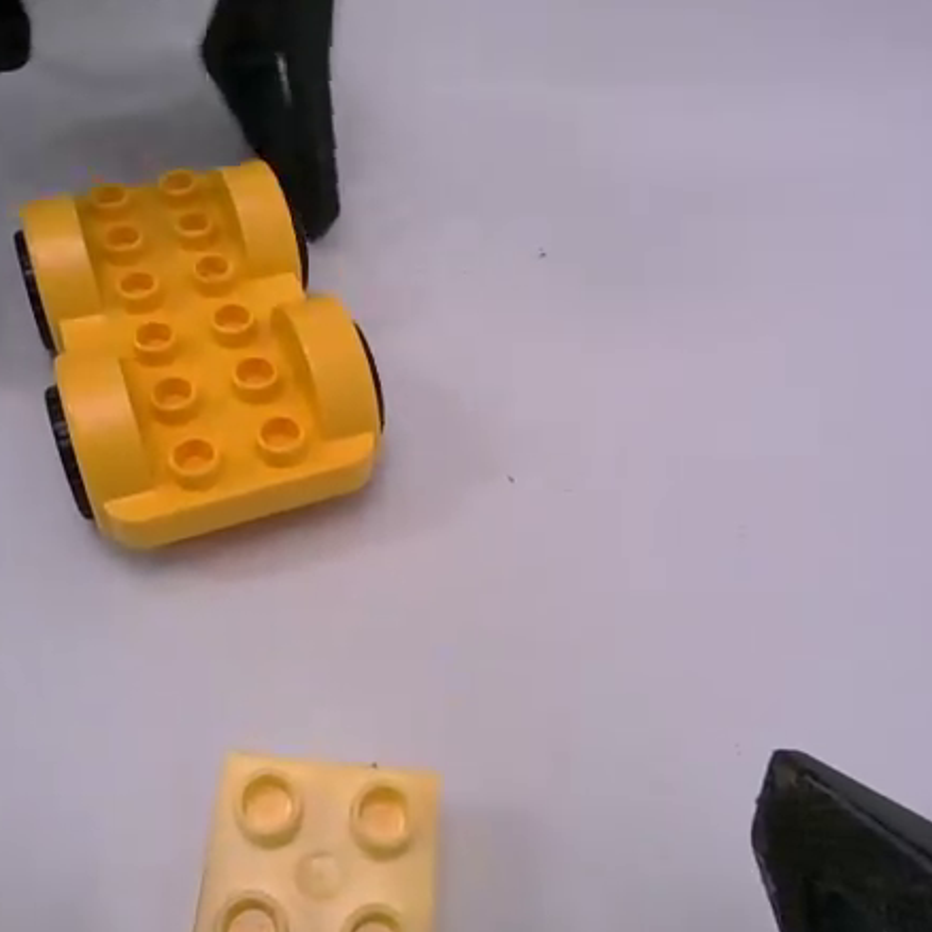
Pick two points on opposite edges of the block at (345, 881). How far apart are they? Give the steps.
Actual span ~ 3.1 cm
Edge pixels: (202, 877), (434, 884)
Span in the image = sqrt((434 - 202)**2 + (884 - 877)**2) = 232 px
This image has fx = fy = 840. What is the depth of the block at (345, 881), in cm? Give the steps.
Depth = focal length * actual span / span in the image = 840 * 3.1 / 232 = 11.2 cm
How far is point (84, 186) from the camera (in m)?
0.232
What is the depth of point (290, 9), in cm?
19.0
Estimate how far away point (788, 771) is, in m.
0.088
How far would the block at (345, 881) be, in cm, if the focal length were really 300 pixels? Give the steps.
Depth = focal length * actual span / span in the image = 300 * 3.1 / 232 = 4.0 cm
